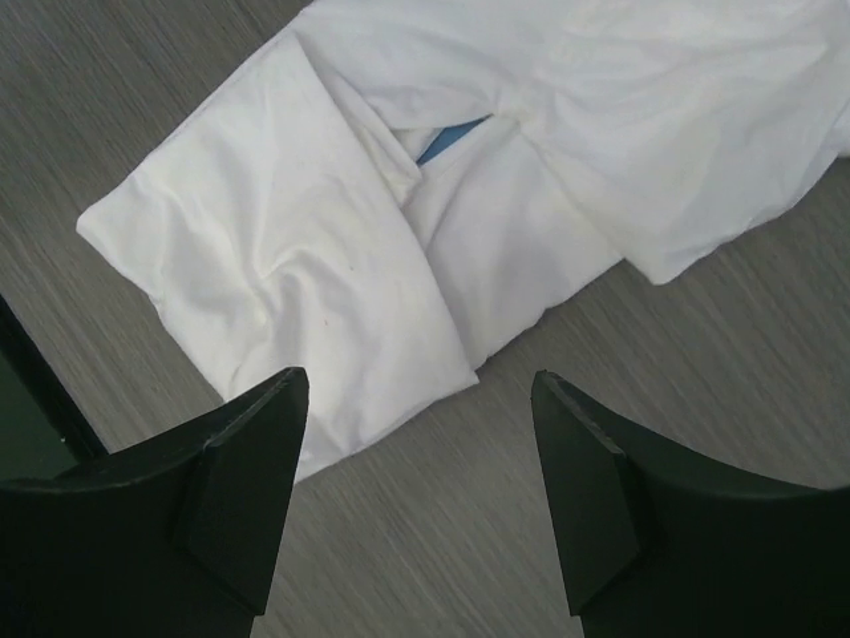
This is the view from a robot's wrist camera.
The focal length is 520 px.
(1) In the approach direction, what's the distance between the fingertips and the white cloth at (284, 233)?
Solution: 13 centimetres
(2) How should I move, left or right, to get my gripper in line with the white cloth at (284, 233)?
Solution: left
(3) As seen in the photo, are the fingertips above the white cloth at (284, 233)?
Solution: no
